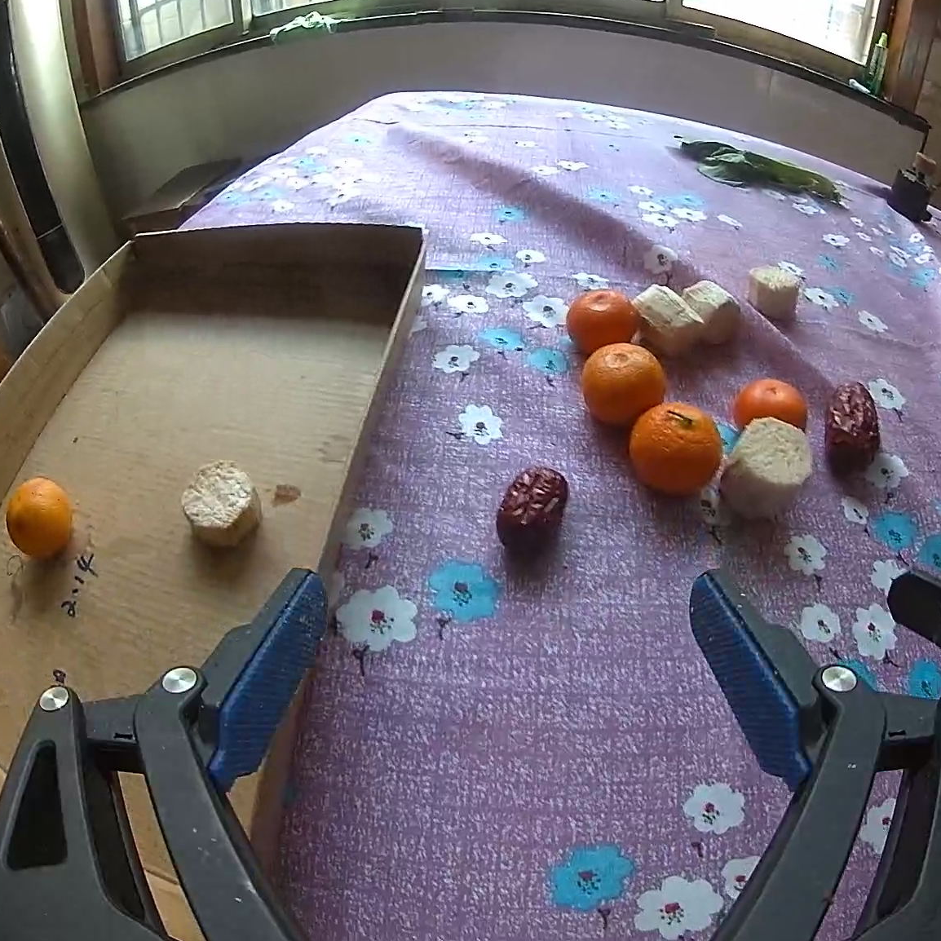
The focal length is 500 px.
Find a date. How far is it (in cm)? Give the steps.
Pixel: (532, 509)
Edges: (514, 551), (549, 468)
Apparent size = sqrt((549 - 514)^2 + (551 - 468)^2) = 90 px
Physical size: about 3.1 cm
Distance from the camera = focal length * physical size / apparent size = 500 * 3.1 / 90 = 17.2 cm
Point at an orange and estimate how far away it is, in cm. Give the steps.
Pixel: (676, 449)
Edges: (675, 403), (675, 495)
Apparent size = 495 - 403 = 92 px
Physical size: about 3.4 cm
Distance from the camera = focal length * physical size / apparent size = 500 * 3.4 / 92 = 18.5 cm
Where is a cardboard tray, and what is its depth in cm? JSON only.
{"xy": [255, 346], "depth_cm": 23.0}
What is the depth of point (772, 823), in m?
0.107
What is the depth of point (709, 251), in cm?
31.6
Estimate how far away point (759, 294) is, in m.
0.266
